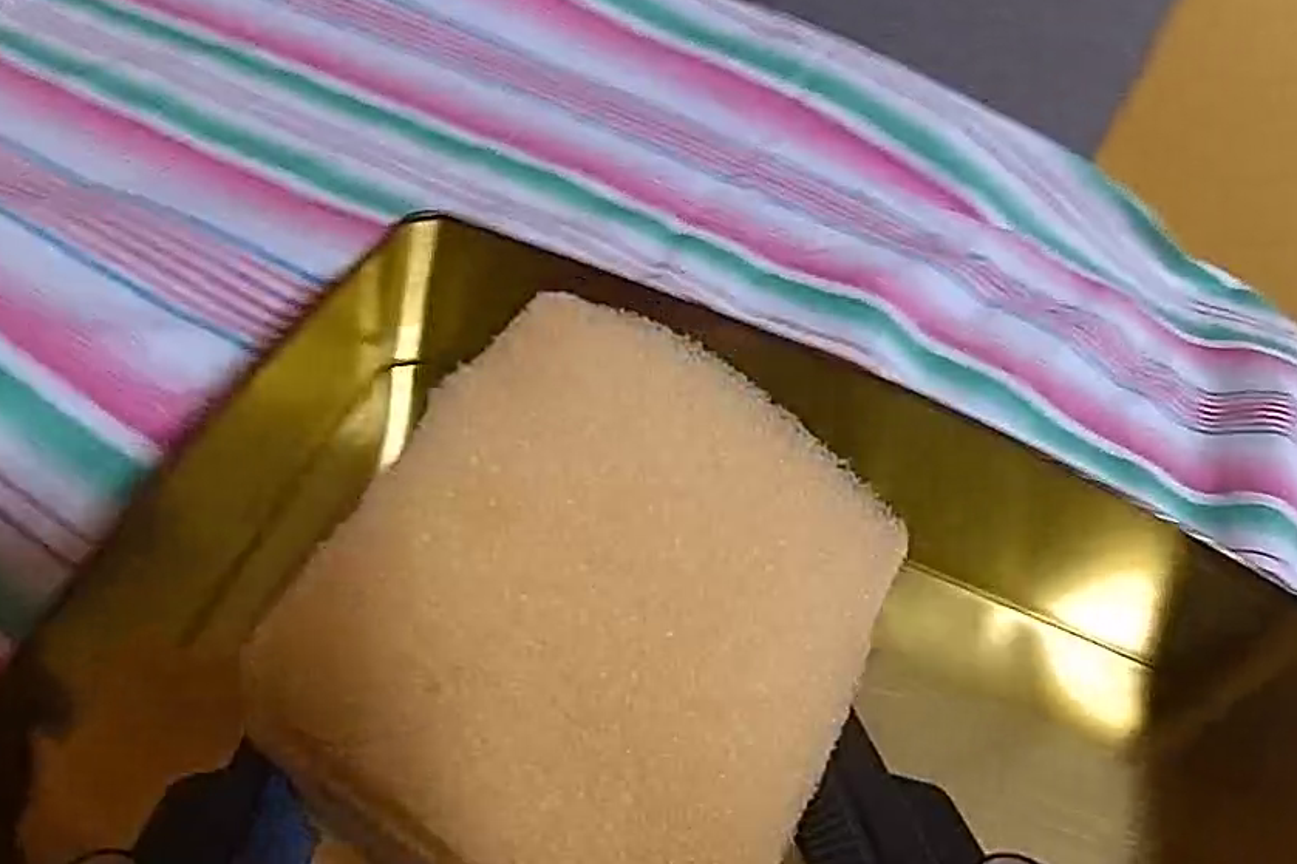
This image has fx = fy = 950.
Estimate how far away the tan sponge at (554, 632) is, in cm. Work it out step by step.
True span ≈ 5.4 cm
Endpoints: (367, 490), (795, 816)
Span in the image = √((795 - 367)² + (816 - 490)²) = 538 px
Distance from the camera = focal length × true span / span in the image = 950 × 5.4 / 538 = 9.5 cm
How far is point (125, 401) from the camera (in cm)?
22.8
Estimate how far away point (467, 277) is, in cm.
23.1
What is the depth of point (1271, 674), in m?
0.207
